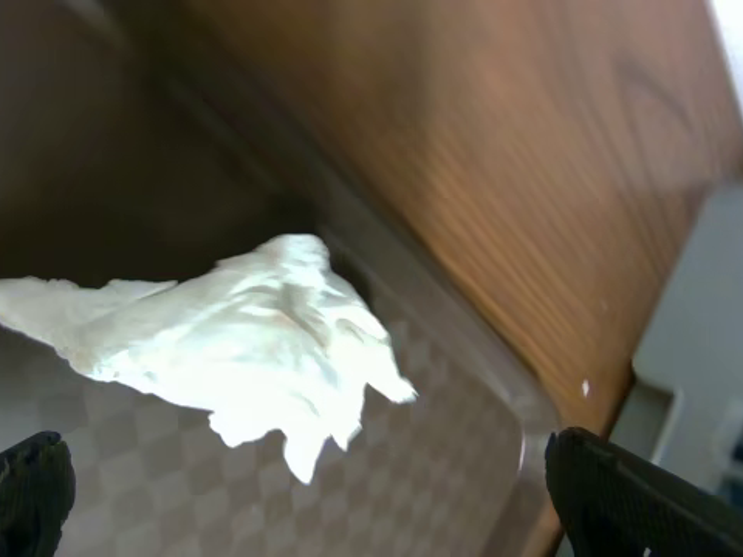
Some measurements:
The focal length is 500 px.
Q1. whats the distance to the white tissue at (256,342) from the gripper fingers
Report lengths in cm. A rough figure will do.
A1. About 5 centimetres from the white tissue at (256,342).

